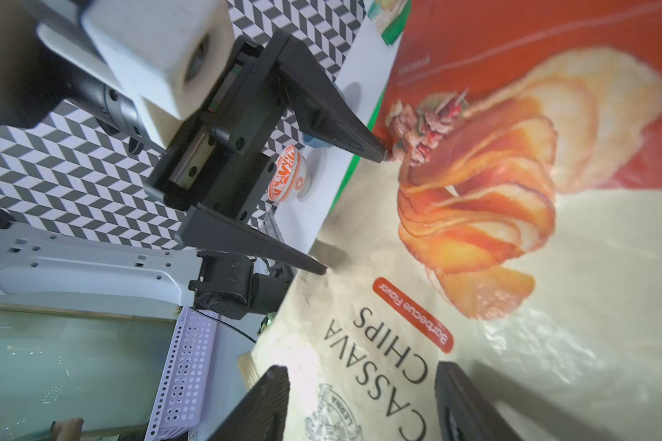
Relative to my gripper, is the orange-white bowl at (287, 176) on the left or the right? left
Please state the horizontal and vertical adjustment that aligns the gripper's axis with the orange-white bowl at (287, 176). left: 10.5 cm / down: 3.6 cm
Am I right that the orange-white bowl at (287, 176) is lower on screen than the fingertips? no
